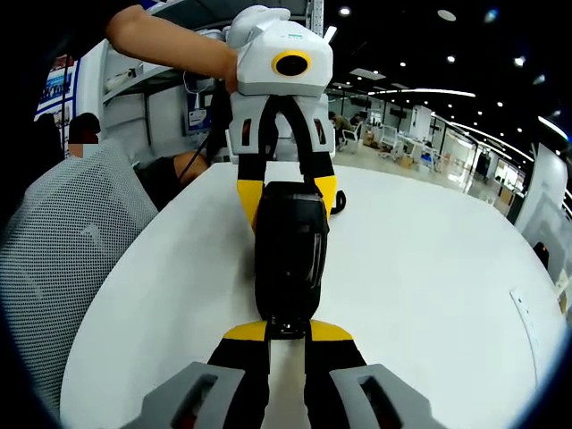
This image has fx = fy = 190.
Query: What's the distance between the spot at [318, 193] and the hook at [286, 328]? [cm] Format: JSON
Result: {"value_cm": 9.6}
Query: Can you tell how far the spot at [331, 196] is from the camera? [cm] Format: JSON
Result: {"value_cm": 15.5}
Query: Give me the depth of the hook at [286, 328]. [cm] Format: JSON
Result: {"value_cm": 11.8}
Query: By how much does the camera's distance to the spot at [158, 144] exceed its distance to the spot at [211, 234]? [cm] Format: JSON
Result: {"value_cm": 141.0}
